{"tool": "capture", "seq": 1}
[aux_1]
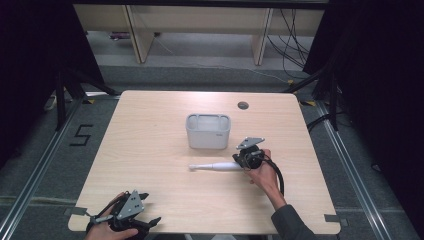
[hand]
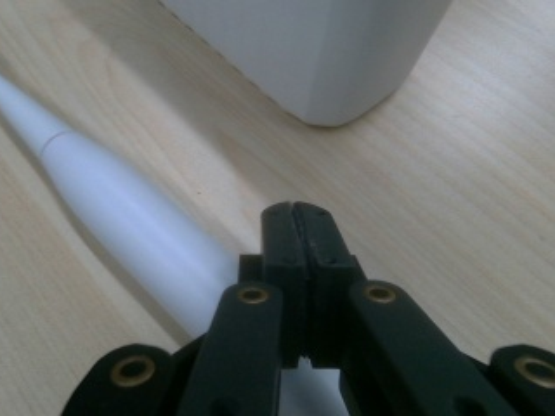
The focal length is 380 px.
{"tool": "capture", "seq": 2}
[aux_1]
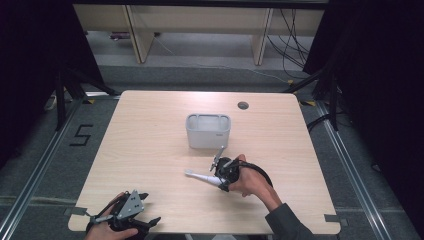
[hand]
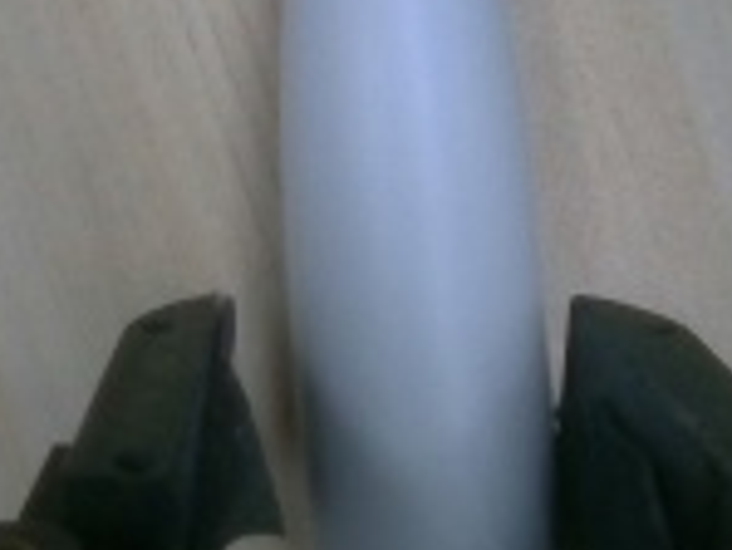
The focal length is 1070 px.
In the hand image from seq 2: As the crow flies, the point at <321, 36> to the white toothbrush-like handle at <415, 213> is 1.7 centimeters.
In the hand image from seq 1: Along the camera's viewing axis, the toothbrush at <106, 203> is 12.5 centimeters out.
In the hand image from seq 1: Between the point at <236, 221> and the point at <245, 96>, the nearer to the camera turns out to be the point at <236, 221>.
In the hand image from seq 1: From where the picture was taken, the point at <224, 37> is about 15.2 centimeters away.
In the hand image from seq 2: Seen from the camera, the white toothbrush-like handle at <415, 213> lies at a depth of 8.8 centimeters.
